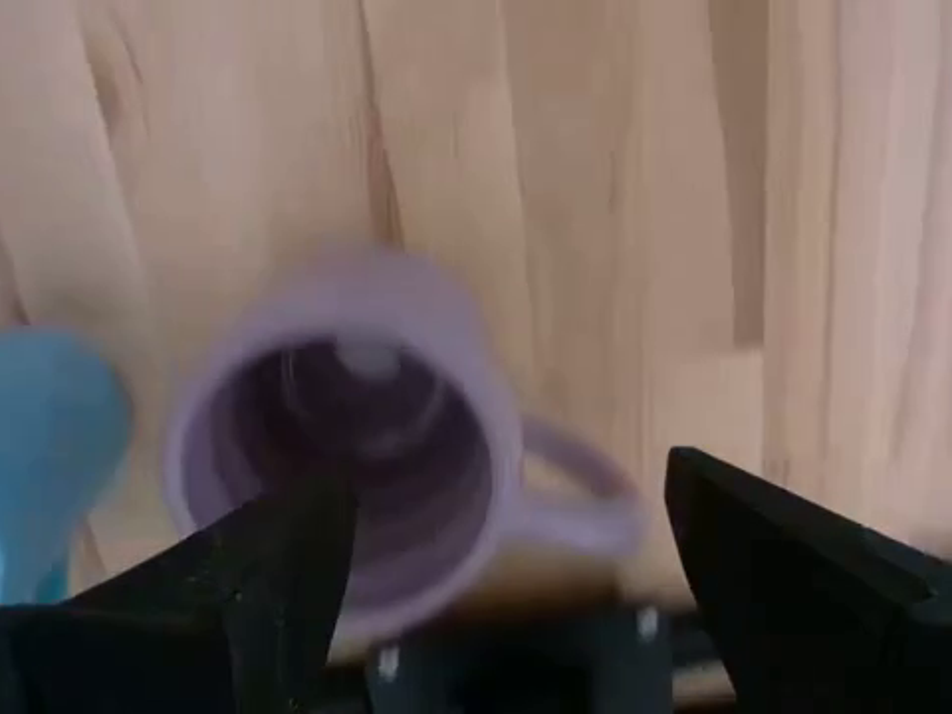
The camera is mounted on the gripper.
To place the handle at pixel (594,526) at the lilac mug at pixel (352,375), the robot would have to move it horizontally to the left in the image.
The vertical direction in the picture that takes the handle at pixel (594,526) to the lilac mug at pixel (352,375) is up.
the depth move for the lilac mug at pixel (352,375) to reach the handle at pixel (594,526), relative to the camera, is closer
